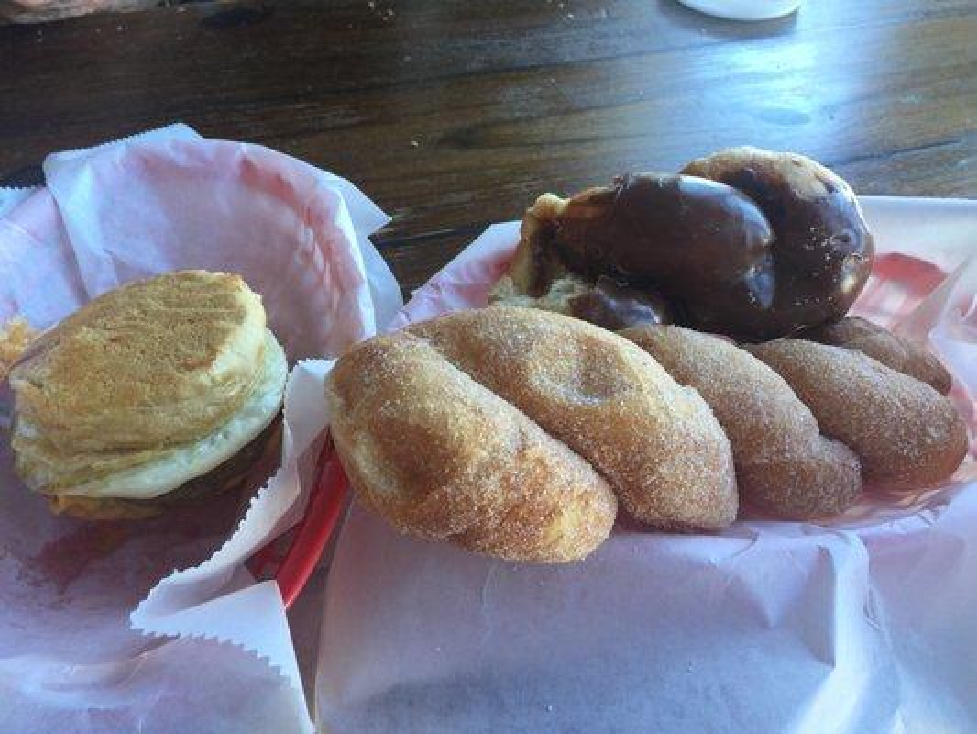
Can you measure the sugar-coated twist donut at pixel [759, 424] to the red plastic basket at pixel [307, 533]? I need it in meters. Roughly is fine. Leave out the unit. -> 0.13
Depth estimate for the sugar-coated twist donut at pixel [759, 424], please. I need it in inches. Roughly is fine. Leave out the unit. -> 17
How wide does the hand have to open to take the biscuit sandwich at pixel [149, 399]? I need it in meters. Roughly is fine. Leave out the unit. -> 0.09
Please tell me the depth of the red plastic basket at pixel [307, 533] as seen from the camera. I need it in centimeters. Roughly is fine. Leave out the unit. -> 43
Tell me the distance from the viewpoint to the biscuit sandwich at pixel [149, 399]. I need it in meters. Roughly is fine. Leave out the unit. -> 0.43
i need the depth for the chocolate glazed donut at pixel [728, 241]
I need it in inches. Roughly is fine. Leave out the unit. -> 18
